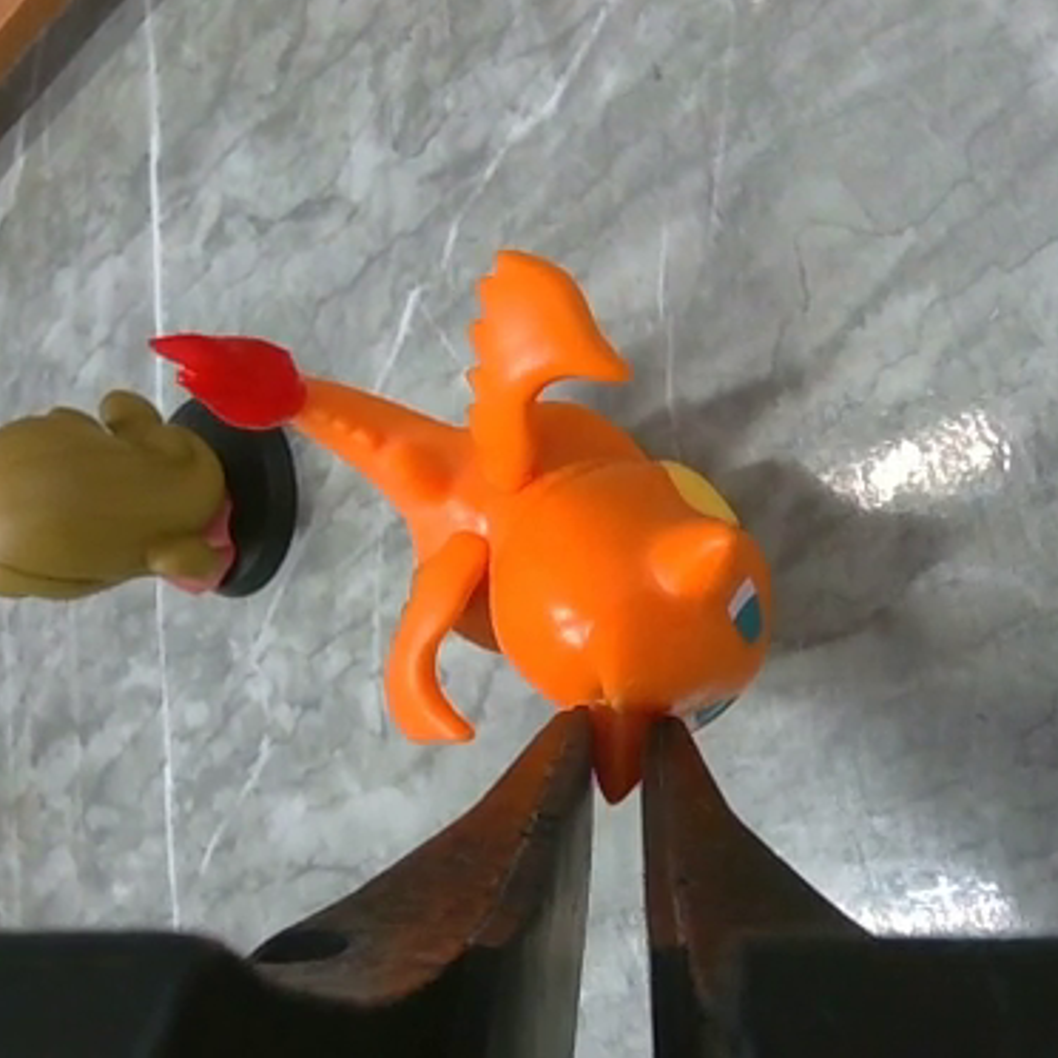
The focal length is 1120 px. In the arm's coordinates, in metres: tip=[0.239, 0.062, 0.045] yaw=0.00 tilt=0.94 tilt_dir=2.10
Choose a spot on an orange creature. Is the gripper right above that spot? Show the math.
Orange creature: pixel (578, 541)
Where the gripper would land: (615, 741)
Offset right in the picture ≈ -0.004 m
Offset up in the picture ≈ 0.027 m
Picture right, in the arm's axes = (cos(yaw), sin(yaw)) = (cos(0.00), sin(0.00)) = (1.000, 0.000)
Picture up, in the arm's axes = (-sin(yaw), cos(yaw)) = (0.000, 1.000)
Move = offset right * picture right + offset up * picture up = -0.004 * (1.000, 0.000) + 0.027 * (0.000, 1.000) = (-0.004, 0.027) m
New position = tip + move = (0.239, 0.062) + (-0.004, 0.027) = (0.235, 0.089) m
Length of the move = sqrt((-0.004)^2 + 0.027^2) = 0.027 m
Lined up (within 0.02 m)? 0.027 >= 0.02, so no
